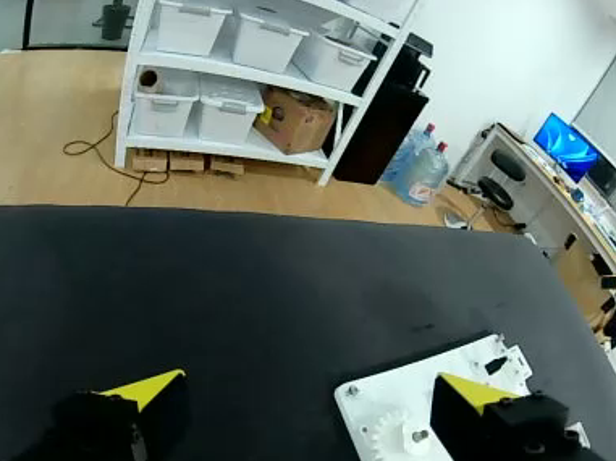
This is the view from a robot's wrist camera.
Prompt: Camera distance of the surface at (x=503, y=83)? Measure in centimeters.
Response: 227.0 centimeters

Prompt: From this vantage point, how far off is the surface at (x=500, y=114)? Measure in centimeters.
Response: 250.4 centimeters

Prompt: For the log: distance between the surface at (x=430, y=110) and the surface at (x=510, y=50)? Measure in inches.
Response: 34.2 inches

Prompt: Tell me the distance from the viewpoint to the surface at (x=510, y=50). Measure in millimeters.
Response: 2041 millimeters

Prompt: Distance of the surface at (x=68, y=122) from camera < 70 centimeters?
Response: no

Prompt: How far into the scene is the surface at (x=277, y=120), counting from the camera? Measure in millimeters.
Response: 1646 millimeters

